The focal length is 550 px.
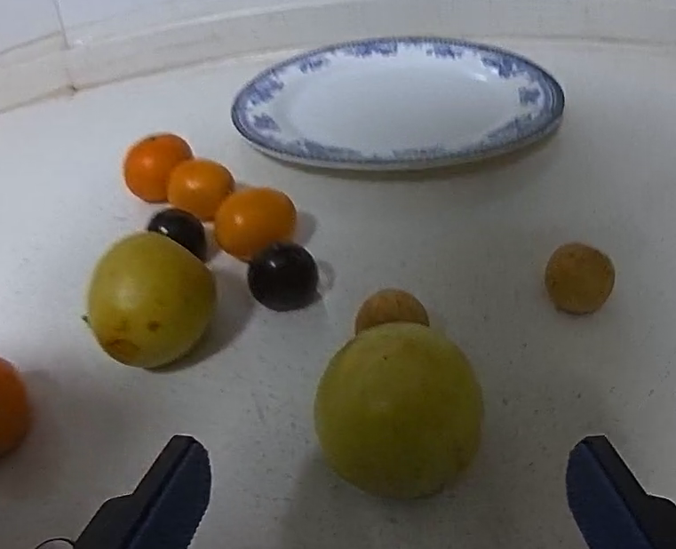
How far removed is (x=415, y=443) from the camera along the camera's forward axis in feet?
0.43

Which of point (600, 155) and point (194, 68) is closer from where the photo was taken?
point (600, 155)

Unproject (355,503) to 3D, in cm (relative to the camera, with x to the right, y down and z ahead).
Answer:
(0.4, 6.8, 15.3)

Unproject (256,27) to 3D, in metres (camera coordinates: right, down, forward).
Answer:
(-0.078, -0.223, 0.458)

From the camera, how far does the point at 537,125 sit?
290 mm

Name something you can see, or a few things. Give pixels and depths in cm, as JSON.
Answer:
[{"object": "yellow-green fruit", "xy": [399, 409], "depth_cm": 13.1}, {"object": "empty blue-rimmed plate", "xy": [546, 94], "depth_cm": 32.6}]

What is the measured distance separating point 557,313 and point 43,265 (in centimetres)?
25.3

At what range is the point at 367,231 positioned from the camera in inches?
9.93

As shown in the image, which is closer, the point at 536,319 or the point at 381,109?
the point at 536,319

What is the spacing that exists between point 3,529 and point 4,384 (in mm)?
53

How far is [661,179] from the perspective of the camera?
10.46 inches

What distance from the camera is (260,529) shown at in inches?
5.89

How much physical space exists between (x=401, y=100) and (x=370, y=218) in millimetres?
134

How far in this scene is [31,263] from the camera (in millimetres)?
269

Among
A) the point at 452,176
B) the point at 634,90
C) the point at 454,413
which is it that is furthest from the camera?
the point at 634,90

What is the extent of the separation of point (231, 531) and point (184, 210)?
146 mm

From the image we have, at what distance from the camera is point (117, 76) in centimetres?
48.0

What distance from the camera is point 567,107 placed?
1.115ft
